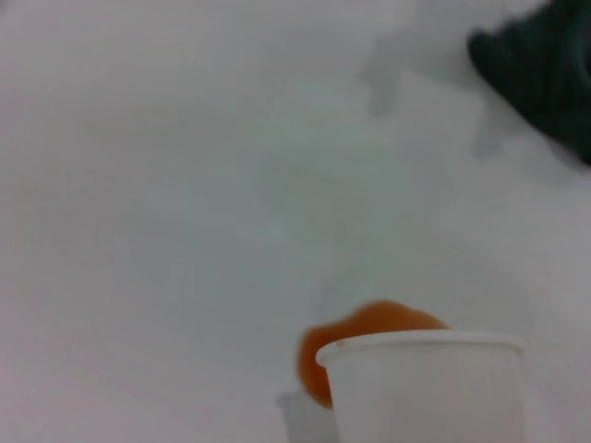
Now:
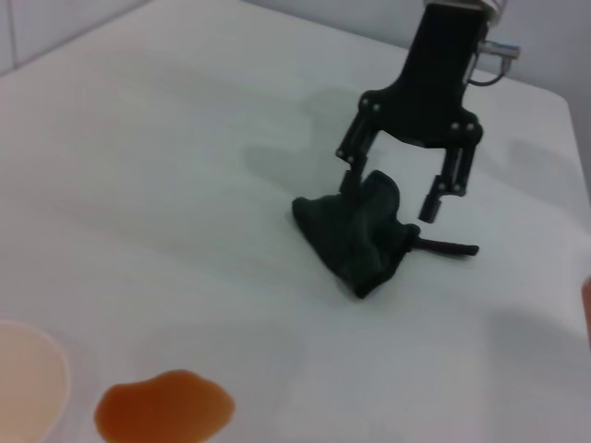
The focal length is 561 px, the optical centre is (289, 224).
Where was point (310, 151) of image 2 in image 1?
out of view
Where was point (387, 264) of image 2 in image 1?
out of view
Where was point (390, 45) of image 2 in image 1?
out of view
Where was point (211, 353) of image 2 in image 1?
[412, 276]
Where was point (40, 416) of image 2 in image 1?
[232, 379]
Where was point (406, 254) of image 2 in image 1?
out of view
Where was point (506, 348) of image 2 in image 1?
out of view
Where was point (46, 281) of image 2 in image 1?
[198, 209]
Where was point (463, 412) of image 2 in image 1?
out of view
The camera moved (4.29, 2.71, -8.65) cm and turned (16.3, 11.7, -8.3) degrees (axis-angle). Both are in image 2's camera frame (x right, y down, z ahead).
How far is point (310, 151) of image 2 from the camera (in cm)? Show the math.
Same point in image 1: out of view, so can't triangulate
Estimated depth ≈ 56.6 cm
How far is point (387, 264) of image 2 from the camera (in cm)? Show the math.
Same point in image 1: out of view, so can't triangulate
Estimated depth ≈ 42.7 cm
